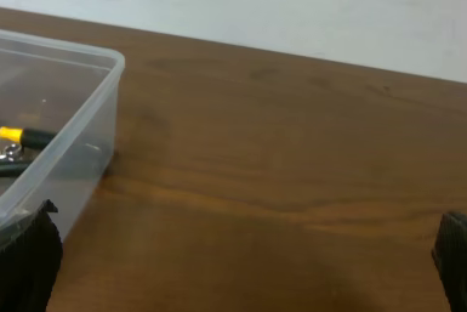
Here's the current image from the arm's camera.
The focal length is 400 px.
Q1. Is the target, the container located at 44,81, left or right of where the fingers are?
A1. left

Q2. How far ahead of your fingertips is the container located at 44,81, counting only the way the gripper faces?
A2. about 24.2 centimetres

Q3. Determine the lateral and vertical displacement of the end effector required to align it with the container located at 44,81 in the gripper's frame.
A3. 17.4 centimetres left, 5.5 centimetres down

